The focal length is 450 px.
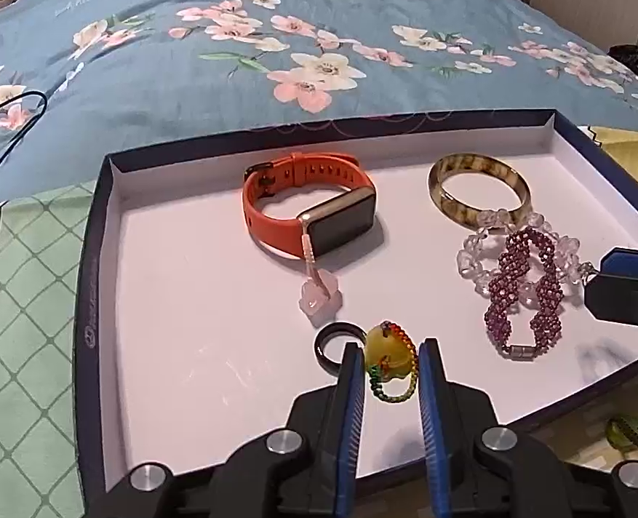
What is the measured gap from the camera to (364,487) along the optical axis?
0.406 feet

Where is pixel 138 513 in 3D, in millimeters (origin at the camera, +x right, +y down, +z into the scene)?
(-33, 43, 63)

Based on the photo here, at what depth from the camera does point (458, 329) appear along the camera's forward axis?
187 mm

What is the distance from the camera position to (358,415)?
10.1 centimetres

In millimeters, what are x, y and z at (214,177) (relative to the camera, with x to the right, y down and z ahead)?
(-59, -45, 246)

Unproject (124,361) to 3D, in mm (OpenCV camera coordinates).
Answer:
(-82, 43, 172)

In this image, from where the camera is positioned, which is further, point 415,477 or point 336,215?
point 336,215

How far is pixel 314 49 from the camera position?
555 mm

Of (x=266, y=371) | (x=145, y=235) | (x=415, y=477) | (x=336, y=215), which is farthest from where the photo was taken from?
(x=145, y=235)

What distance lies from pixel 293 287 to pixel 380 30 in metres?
0.718

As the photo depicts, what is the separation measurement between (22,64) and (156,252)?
30.51 inches

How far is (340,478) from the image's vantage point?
0.254ft

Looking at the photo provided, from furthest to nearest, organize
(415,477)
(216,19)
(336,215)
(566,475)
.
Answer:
(216,19) > (336,215) > (415,477) > (566,475)

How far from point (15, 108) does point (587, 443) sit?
790 millimetres

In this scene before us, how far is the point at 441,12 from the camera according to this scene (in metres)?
0.869

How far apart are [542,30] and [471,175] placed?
2.846 feet

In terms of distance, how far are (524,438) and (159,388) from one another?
0.138 m

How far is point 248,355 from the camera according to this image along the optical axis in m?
0.178

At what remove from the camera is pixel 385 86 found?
1.645ft

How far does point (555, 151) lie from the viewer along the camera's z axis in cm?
28.7

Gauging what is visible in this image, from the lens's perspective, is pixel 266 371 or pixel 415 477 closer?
pixel 415 477

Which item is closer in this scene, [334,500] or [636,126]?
[334,500]

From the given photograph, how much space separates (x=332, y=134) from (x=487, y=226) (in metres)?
0.102
